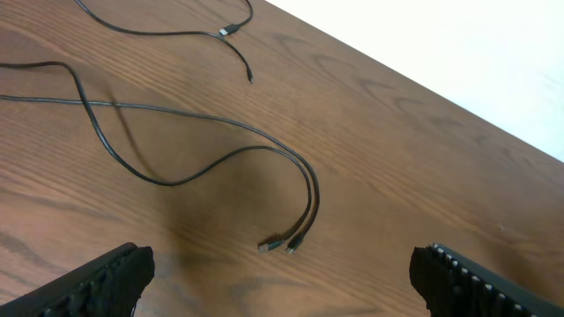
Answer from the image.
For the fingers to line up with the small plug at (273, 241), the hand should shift 1.4 cm left.
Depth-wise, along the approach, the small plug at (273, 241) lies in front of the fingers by 22.3 cm.
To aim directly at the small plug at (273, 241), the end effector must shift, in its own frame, down.
